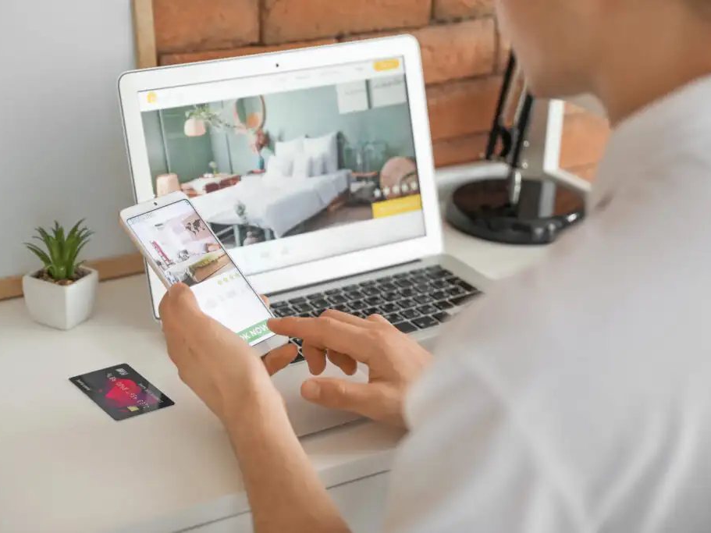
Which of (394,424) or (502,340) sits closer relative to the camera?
(502,340)

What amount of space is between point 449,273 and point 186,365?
0.45m

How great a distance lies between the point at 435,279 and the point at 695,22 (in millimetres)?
655

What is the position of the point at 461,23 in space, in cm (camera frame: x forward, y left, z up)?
(135, -17, 40)

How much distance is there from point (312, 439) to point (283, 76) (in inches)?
19.8

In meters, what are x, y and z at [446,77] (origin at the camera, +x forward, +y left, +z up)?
(1.36, -0.15, 0.31)

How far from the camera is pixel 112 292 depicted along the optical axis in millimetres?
1109

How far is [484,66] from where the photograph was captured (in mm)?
1393

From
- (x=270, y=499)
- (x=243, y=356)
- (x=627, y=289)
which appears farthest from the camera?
(x=243, y=356)

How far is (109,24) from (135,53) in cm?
5

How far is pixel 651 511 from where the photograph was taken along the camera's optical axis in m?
0.42

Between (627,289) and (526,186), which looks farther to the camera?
(526,186)

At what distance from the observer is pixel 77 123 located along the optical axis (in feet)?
3.55

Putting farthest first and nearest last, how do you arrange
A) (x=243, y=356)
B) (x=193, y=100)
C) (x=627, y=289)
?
(x=193, y=100) > (x=243, y=356) > (x=627, y=289)

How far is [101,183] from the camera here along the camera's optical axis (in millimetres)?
1124

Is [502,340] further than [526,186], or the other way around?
[526,186]

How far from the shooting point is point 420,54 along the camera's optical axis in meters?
1.22

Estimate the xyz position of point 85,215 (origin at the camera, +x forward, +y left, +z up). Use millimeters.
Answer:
(1126, 375, 70)

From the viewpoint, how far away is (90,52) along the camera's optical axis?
1061mm

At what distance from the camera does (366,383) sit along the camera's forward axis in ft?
2.62

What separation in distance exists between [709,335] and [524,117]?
97cm

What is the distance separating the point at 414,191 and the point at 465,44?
343 millimetres

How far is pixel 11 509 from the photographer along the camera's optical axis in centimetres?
67
